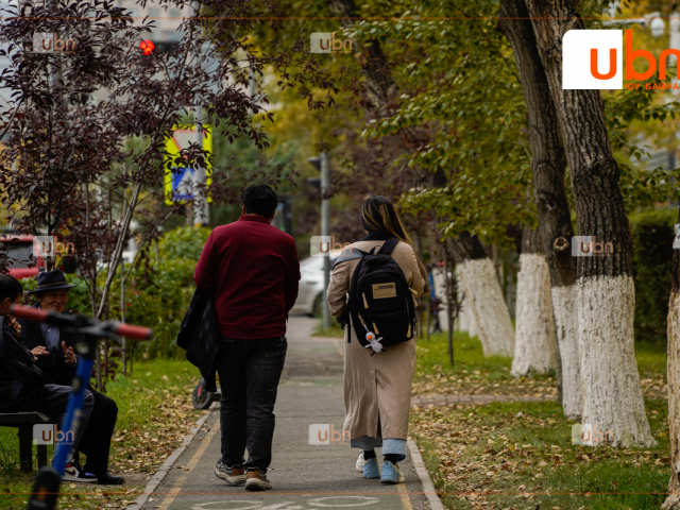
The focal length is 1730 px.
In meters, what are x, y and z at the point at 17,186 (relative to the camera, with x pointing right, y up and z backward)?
(-2.77, 0.59, -14.83)

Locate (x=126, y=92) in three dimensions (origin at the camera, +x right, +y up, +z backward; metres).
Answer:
(-2.20, 1.67, -17.81)

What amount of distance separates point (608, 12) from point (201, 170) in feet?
27.8

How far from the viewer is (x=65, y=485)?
12363 millimetres

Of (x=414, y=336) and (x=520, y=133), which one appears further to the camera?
(x=520, y=133)

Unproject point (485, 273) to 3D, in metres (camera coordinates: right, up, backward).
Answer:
(2.37, -0.30, -28.27)

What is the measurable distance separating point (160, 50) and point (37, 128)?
118 inches

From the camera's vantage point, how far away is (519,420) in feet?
58.6

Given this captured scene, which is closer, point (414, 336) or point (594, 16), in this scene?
point (414, 336)

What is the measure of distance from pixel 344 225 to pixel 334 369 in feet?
54.9

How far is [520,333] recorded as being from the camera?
2500 centimetres

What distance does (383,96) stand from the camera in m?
28.3

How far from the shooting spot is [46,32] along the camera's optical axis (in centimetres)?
1561

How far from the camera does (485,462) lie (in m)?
14.1

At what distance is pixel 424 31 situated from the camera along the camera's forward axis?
2010 centimetres

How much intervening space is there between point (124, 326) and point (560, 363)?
1277 centimetres

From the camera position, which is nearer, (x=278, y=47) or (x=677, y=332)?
(x=677, y=332)

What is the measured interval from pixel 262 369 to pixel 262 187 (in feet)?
4.42

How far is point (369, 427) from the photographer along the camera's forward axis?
12462 millimetres

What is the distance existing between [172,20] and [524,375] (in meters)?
8.02

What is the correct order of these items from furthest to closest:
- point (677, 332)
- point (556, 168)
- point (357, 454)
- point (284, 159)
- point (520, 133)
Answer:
point (284, 159), point (520, 133), point (556, 168), point (357, 454), point (677, 332)

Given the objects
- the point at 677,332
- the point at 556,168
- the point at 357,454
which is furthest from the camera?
the point at 556,168

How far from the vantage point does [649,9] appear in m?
50.9
